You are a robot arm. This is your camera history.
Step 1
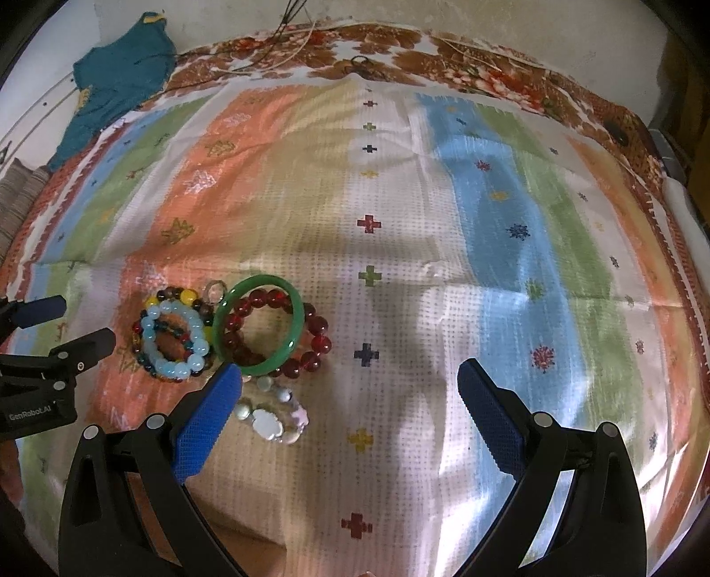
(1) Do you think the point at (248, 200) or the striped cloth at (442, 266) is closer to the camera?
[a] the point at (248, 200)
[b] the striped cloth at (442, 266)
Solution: b
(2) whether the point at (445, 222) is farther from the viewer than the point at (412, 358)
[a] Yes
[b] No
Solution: a
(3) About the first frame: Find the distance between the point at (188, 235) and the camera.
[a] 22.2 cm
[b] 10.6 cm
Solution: a
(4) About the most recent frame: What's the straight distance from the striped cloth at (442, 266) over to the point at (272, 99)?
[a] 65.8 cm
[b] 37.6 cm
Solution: b
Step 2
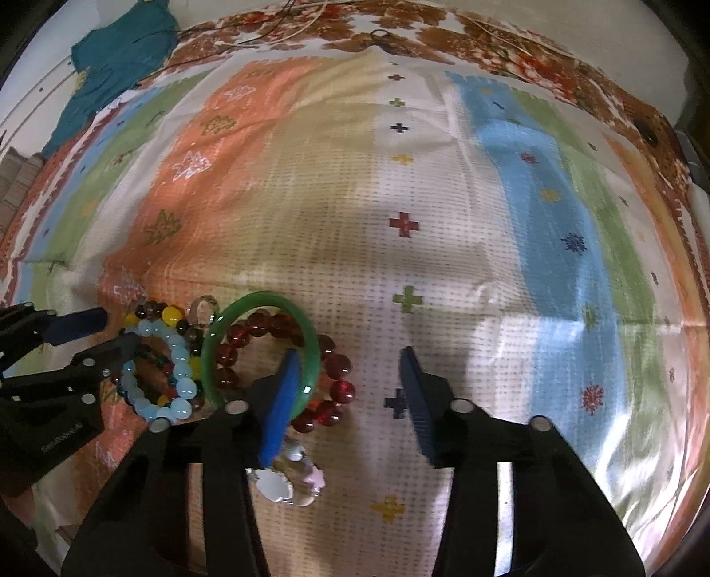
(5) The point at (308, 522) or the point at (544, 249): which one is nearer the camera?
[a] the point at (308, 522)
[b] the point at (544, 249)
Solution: a
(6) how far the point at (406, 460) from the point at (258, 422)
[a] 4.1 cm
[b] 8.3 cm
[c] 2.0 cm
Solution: b
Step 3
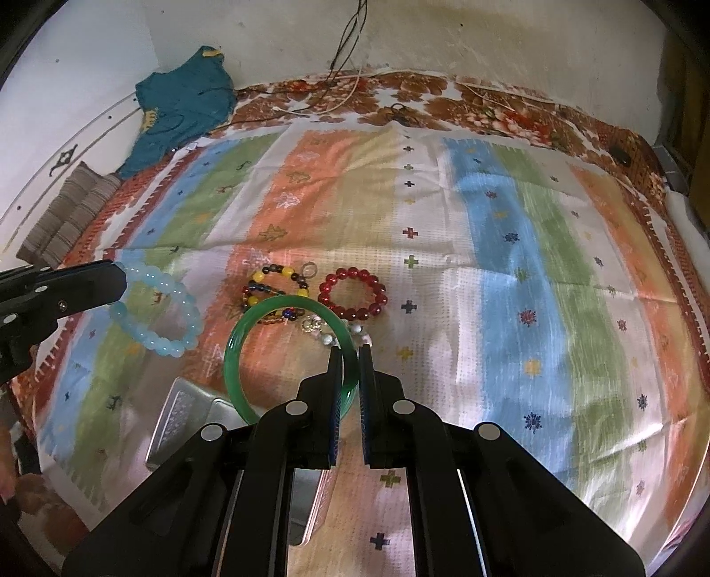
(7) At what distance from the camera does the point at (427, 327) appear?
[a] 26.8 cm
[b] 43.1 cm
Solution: a
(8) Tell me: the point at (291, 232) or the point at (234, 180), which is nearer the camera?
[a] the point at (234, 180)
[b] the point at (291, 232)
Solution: b
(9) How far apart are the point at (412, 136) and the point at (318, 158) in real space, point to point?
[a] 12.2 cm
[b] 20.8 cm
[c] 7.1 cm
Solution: b
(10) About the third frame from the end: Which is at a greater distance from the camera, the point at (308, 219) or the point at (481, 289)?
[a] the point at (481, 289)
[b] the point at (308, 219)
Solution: b
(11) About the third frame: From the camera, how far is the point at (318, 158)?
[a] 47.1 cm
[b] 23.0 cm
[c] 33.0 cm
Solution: a
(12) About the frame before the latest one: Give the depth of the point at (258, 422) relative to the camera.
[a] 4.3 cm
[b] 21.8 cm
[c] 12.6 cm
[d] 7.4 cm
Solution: d
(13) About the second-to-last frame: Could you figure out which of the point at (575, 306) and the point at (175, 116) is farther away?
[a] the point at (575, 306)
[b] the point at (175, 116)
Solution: b
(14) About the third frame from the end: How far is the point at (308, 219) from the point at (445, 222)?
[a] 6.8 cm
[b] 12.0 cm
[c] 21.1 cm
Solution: b
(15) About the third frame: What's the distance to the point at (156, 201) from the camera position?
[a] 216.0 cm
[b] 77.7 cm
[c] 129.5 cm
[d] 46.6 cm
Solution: d
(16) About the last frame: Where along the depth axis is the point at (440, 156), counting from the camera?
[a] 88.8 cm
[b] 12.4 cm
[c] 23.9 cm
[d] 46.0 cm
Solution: d
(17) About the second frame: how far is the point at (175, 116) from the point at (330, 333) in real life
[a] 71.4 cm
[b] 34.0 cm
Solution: b
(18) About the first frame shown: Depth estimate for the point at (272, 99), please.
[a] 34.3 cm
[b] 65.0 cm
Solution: a
